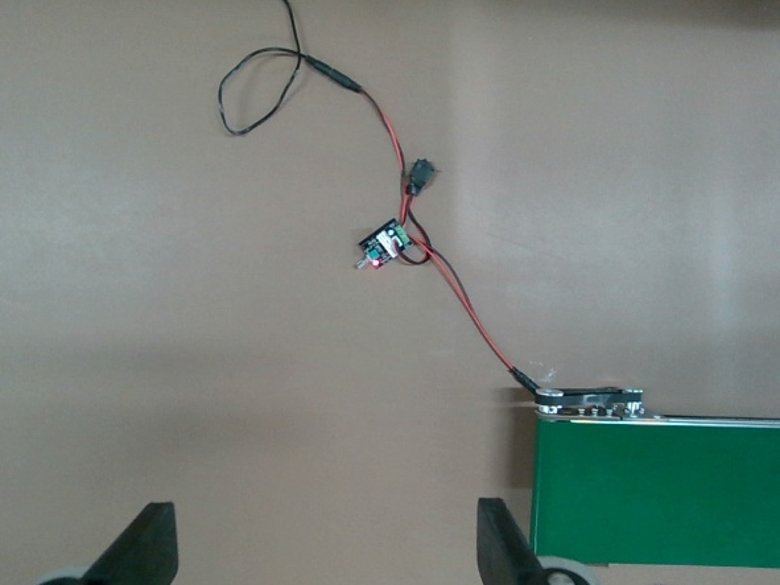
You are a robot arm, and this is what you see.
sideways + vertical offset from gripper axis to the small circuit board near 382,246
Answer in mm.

31 mm right, then 106 mm up

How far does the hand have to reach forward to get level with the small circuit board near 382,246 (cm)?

40.9 cm

